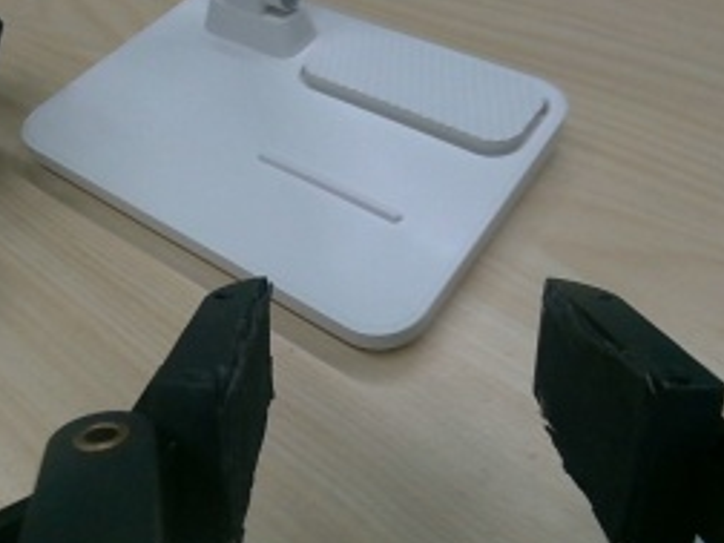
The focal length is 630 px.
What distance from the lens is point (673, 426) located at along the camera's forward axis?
0.069 meters

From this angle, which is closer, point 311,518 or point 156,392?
point 156,392

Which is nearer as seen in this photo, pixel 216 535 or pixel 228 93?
pixel 216 535

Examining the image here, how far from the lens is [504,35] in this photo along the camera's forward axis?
10.82 inches

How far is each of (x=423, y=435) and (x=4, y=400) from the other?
117 mm

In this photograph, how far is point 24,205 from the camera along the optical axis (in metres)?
0.219

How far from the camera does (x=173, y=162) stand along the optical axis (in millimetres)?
210

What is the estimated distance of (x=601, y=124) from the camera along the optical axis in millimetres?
237

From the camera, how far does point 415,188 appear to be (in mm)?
198

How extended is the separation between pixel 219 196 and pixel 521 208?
10.0cm

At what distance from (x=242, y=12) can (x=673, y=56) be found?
0.579 feet

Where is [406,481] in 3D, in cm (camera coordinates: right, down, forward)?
(1.1, 5.3, 15.6)

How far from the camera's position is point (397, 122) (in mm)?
217

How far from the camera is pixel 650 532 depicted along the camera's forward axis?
0.240 ft

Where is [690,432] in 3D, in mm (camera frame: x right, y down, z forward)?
(36, 18, 69)

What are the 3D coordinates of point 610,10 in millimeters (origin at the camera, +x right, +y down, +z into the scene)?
(112, -118, 285)

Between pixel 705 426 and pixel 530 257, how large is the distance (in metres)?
0.133

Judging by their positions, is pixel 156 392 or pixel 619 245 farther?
pixel 619 245

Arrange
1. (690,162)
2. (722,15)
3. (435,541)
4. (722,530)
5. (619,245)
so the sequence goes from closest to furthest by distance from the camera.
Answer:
(722,530)
(435,541)
(619,245)
(690,162)
(722,15)

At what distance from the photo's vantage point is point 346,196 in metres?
0.197

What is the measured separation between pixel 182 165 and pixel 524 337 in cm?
12.3

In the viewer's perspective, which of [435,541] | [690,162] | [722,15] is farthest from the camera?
[722,15]

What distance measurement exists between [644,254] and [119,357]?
0.164 m
